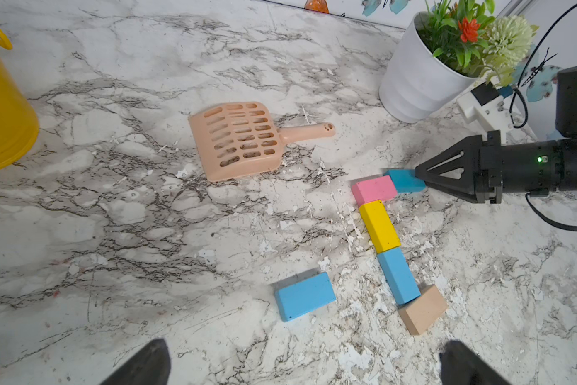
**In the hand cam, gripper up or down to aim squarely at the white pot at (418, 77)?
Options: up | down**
up

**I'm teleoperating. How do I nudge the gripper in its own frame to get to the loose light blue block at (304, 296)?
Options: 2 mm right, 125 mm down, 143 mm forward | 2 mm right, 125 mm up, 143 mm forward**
2 mm right, 125 mm down, 143 mm forward

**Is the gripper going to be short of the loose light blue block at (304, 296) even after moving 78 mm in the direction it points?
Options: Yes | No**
Yes

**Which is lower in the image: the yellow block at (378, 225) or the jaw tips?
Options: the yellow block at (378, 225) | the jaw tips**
the jaw tips

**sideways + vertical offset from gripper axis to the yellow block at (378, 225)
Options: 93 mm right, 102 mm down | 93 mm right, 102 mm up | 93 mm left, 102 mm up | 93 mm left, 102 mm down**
93 mm right, 102 mm down

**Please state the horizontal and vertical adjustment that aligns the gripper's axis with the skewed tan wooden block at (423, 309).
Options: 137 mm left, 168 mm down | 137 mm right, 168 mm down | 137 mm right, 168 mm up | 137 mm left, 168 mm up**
137 mm right, 168 mm down

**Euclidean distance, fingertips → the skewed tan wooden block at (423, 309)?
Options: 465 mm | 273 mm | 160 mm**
273 mm

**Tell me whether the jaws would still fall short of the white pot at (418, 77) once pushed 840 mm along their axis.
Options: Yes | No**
No

